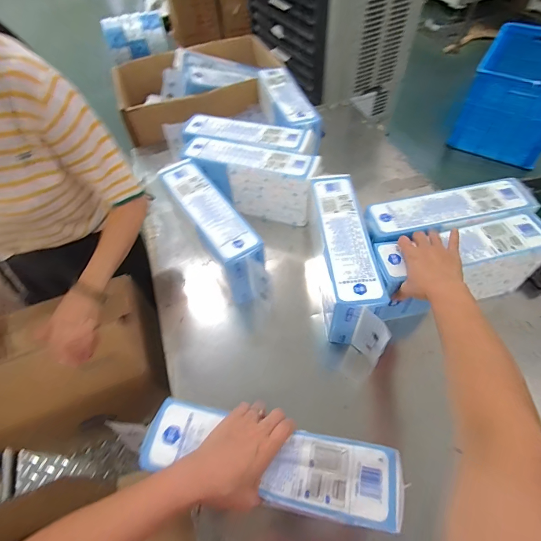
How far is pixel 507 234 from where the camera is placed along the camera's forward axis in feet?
1.915

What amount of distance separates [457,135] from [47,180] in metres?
2.172

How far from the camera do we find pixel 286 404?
903 millimetres

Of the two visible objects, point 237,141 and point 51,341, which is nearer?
point 51,341

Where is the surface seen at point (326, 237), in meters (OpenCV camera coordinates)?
(0.106, -0.063, 0.617)

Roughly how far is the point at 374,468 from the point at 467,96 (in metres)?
2.172

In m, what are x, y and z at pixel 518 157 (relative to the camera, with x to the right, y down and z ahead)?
(1.406, -0.640, 1.844)

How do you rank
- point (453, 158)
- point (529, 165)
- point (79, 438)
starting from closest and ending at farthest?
1. point (79, 438)
2. point (529, 165)
3. point (453, 158)

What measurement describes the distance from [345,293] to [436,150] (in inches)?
81.07

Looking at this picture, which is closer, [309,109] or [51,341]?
[51,341]

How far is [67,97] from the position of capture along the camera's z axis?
51.0 cm

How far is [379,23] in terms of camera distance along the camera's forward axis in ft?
3.595

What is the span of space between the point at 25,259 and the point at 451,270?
35.44 inches

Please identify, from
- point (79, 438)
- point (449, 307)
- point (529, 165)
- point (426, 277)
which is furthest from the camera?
point (529, 165)

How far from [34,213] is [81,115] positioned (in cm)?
20.9

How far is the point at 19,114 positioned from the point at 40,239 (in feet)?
0.834

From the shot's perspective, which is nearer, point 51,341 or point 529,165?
point 51,341

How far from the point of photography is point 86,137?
552mm

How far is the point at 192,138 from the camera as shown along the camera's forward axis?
808 mm

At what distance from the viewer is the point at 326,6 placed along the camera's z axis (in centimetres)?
101.9

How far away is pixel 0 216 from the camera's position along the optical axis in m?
0.586

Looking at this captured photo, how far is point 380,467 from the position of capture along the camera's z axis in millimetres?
403

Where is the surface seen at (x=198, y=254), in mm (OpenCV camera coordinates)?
(-180, -39, 807)
